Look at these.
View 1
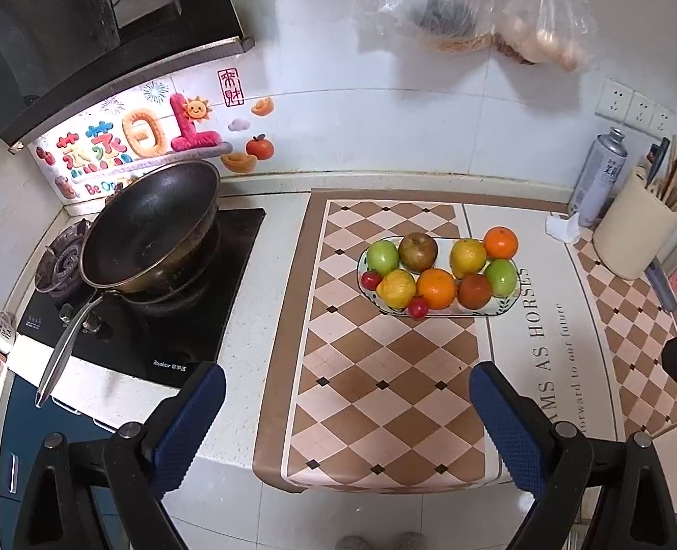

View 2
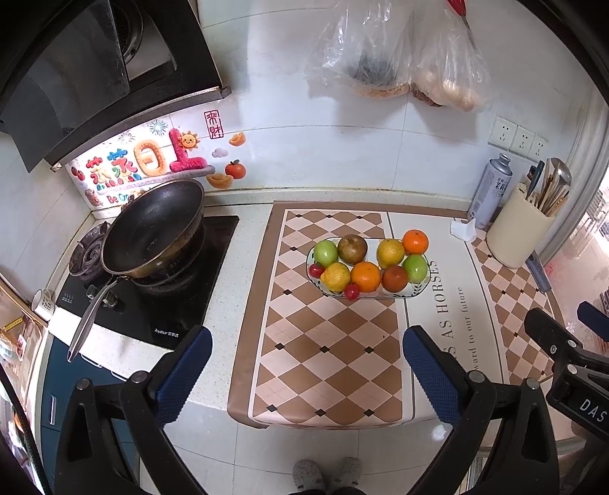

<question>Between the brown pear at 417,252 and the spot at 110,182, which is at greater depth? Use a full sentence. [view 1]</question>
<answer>From the camera's viewpoint, the farther of the brown pear at 417,252 and the spot at 110,182 is the spot at 110,182.</answer>
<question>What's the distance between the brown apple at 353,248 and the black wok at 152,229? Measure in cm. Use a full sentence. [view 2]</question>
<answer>The Euclidean distance from the brown apple at 353,248 to the black wok at 152,229 measures 53.7 cm.</answer>
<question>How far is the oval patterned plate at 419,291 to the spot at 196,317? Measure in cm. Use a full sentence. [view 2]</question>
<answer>The estimated distance from the spot at 196,317 to the oval patterned plate at 419,291 is 48.1 cm.</answer>
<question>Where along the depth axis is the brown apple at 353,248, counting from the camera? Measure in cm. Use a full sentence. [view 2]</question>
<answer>The range from the camera to the brown apple at 353,248 is 48.0 cm.</answer>
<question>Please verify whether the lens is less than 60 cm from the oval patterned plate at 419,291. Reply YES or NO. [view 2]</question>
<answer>YES</answer>
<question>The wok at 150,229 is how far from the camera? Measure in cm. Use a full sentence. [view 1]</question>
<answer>The wok at 150,229 appears at a camera distance of 56.6 cm.</answer>
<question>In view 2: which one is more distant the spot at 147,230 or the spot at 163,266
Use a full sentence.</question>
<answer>Of the spot at 147,230 and the spot at 163,266, the one sitting further away is the spot at 147,230.</answer>
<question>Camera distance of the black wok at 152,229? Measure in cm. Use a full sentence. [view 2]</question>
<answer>Along the camera's viewing axis, the black wok at 152,229 is 55.0 cm out.</answer>
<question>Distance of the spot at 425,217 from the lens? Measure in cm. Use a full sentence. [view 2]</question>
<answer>The z-distance from the camera to the spot at 425,217 is 62.3 cm.</answer>
